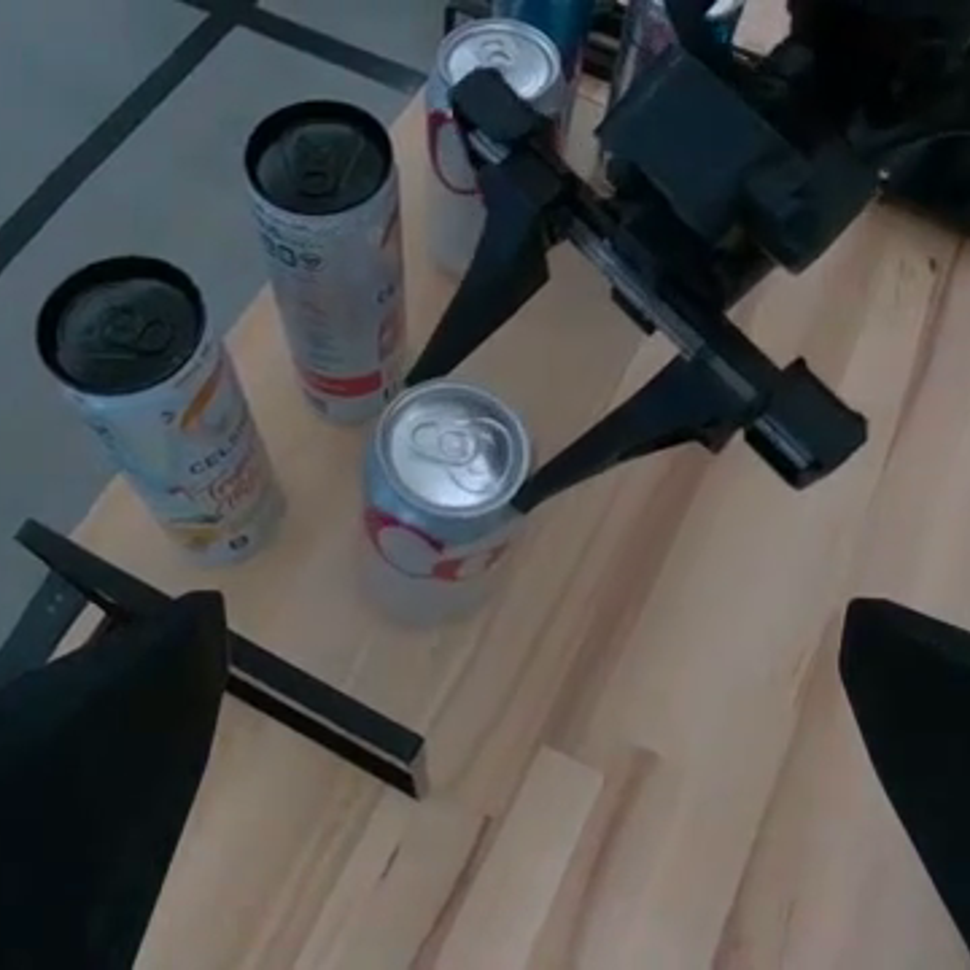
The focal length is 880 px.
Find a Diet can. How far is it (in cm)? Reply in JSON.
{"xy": [454, 454], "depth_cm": 29.8}
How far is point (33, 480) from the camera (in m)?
1.491
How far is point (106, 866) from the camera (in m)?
0.077
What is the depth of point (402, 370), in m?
0.437
